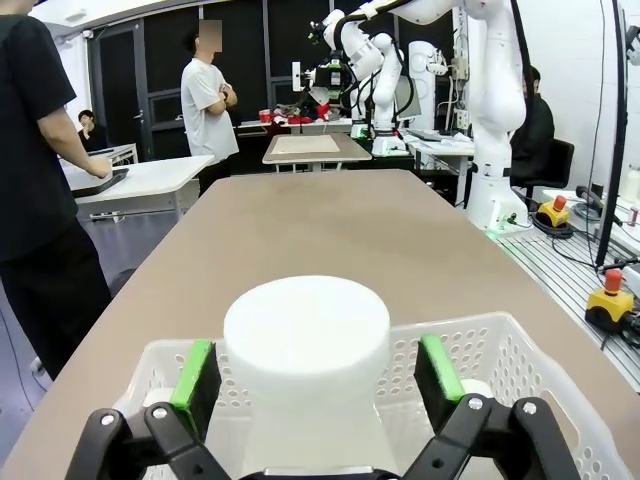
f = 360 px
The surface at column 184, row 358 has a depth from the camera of 10.0 in.
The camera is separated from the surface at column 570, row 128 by 104.7 in.
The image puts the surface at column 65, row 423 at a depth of 9.4 in.
